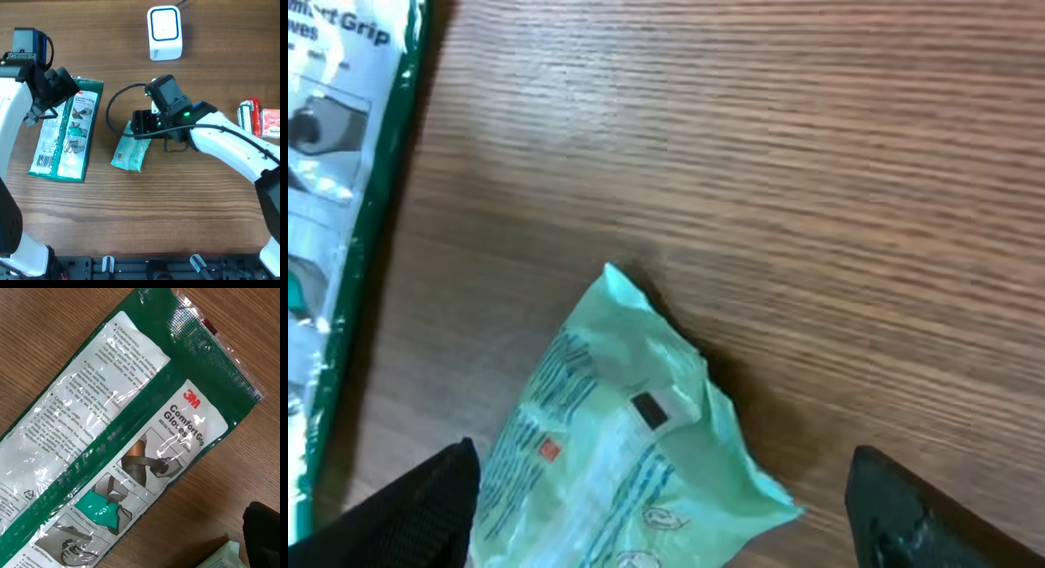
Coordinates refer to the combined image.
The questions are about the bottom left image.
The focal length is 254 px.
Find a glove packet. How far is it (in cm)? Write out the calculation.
Location: (99, 436)
Opposite edges: (40, 393), (154, 503)
Apparent size = sqrt((154 - 40)**2 + (503 - 393)**2) = 158 px
True size ~ 12.9 cm
Depth = focal length * true size / apparent size = 254 * 12.9 / 158 = 20.7 cm
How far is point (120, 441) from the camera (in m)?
0.193
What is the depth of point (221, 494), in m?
0.240
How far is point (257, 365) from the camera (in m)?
0.217
